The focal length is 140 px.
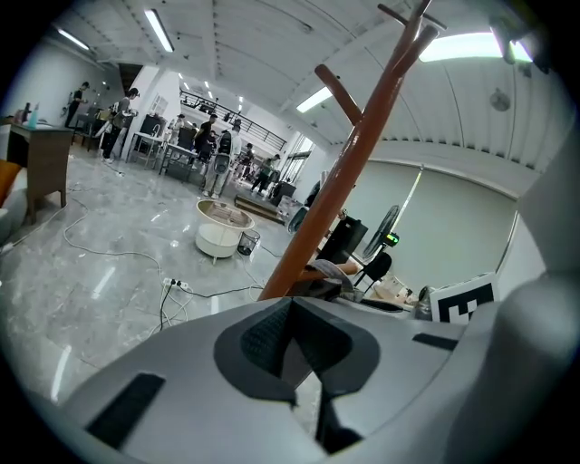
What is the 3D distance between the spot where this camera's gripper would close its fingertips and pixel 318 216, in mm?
86

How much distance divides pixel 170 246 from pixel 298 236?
147.1 cm

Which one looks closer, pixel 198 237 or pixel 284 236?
pixel 198 237

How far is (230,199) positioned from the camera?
3321mm

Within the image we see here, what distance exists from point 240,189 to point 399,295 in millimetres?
4848

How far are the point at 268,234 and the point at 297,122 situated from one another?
3.139 metres

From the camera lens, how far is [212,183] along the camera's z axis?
269.4cm

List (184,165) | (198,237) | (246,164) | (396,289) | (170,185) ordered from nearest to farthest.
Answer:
(198,237) → (396,289) → (170,185) → (184,165) → (246,164)

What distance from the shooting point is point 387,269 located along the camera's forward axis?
6.127 ft

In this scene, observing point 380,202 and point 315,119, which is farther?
point 315,119

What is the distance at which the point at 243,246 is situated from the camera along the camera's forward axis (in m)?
1.637

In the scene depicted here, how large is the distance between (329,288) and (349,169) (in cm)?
16.3

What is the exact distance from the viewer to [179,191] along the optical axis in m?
2.198

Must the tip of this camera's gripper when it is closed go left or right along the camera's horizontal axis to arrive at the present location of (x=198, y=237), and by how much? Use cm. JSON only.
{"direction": "left", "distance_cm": 89.8}

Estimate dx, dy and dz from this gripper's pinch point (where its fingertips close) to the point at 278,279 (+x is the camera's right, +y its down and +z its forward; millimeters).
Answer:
(-23, 9, 65)

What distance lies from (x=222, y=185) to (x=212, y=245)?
2184 millimetres

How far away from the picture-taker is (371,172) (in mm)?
2680

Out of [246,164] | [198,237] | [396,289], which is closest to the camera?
[198,237]

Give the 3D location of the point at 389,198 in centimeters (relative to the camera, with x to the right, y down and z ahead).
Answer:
(187.3, -64.8, 223.5)

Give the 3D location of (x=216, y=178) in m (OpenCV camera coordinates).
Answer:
(-1.617, -1.162, 2.671)

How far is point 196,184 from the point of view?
3.021 metres

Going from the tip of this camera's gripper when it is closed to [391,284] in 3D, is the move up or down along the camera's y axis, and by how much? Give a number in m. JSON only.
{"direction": "down", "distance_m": 0.730}

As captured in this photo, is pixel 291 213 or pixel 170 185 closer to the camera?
pixel 170 185

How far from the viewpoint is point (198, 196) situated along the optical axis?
8.128 ft

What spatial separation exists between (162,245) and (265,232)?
1.800 metres

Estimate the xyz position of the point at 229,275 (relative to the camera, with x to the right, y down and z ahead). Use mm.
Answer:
(-566, 410, 1189)

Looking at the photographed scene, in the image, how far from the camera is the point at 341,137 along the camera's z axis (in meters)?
3.048
